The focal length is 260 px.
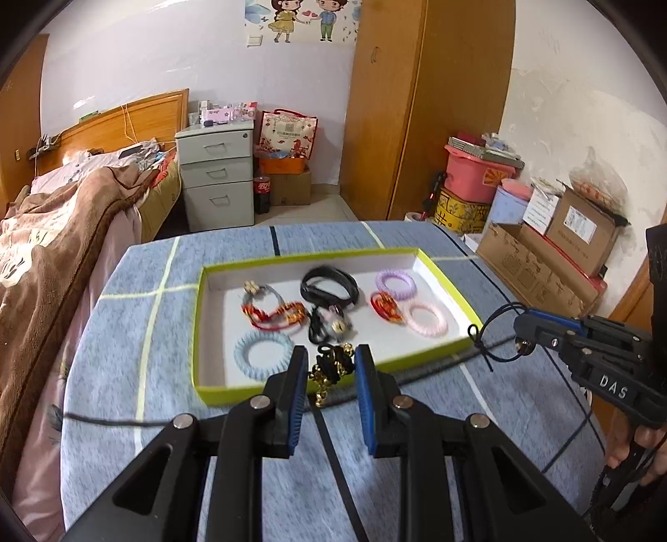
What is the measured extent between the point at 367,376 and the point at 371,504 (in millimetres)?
128

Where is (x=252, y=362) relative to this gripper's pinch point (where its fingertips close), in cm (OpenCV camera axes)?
(-7.0, 3.3, 8.5)

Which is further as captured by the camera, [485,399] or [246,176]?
[246,176]

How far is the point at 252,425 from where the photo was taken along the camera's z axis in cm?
6.7

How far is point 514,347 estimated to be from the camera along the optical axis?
0.835 feet

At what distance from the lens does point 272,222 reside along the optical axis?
1436mm

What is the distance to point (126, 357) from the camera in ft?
0.624

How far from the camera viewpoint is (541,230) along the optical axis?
0.685 meters

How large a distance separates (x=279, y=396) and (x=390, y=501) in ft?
0.465

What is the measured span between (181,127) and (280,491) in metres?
1.734

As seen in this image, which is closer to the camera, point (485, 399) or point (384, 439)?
point (384, 439)

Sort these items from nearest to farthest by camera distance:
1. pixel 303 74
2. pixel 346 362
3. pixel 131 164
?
pixel 346 362 → pixel 131 164 → pixel 303 74

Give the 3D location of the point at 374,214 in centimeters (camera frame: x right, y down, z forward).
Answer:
(23.0, -37.9, 128.7)

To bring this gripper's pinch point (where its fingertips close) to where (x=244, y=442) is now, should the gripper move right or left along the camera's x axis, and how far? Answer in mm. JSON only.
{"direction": "left", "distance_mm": 24}

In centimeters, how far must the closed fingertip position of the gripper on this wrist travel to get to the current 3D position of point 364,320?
14.2

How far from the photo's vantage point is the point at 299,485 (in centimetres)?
14.2

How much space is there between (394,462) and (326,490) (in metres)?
0.057

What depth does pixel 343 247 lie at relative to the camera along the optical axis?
0.367m

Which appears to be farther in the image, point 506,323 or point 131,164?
point 131,164

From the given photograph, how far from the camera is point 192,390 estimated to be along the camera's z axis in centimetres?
18.6

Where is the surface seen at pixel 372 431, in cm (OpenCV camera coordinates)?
(1.3, 4.5, 7.1)

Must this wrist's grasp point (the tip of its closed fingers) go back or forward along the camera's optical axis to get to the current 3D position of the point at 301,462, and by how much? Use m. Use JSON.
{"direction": "forward", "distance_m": 0.025}

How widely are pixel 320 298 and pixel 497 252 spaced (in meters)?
0.659

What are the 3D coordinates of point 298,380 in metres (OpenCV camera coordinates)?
(-0.012, 0.036, 0.093)

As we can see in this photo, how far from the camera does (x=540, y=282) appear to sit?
1.745ft

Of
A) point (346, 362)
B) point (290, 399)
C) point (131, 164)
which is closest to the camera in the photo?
point (290, 399)

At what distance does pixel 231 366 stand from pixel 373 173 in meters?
1.232
